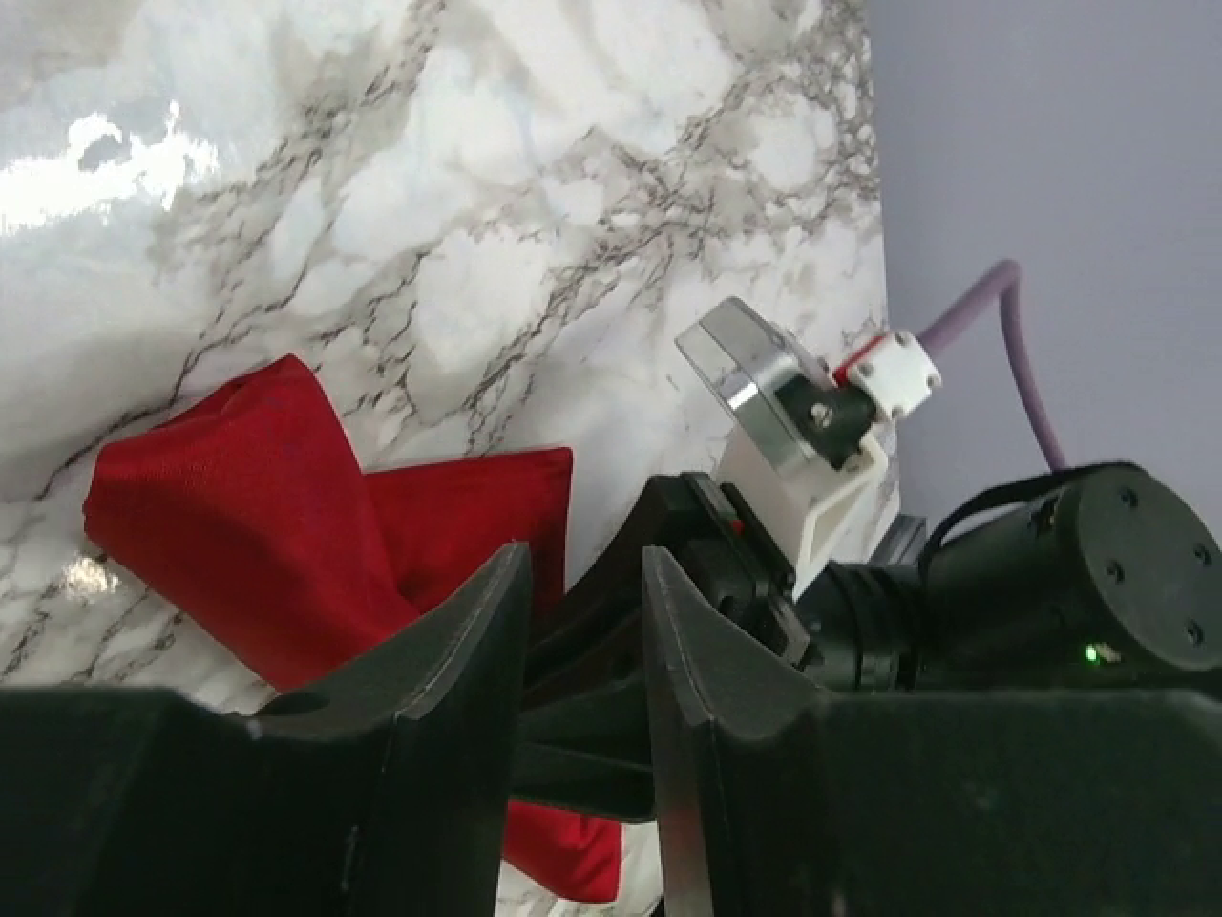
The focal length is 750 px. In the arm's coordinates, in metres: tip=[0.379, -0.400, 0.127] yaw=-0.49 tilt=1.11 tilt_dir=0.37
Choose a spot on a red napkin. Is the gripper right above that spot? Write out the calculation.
Red napkin: pixel (239, 507)
Spot straight below the gripper: (335, 514)
Error right in the picture ≈ -0.029 m
Error up in the picture ≈ 0.006 m
Picture right, in the arm's axes = (cos(yaw), sin(yaw)) = (cos(-0.49), sin(-0.49)) = (0.882, -0.471)
Picture up, in the arm's axes = (-sin(yaw), cos(yaw)) = (0.471, 0.882)
Move = error right × picture right + error up × picture up = -0.029 × (0.882, -0.471) + 0.006 × (0.471, 0.882) = (-0.023, 0.019) m
Goal = tip + move = (0.379, -0.400) + (-0.023, 0.019) = (0.356, -0.381) m
Distance to move = √((-0.023)² + 0.019²) = 0.030 m
Lined up (within 0.02 m)? 0.030 ≥ 0.02, so no
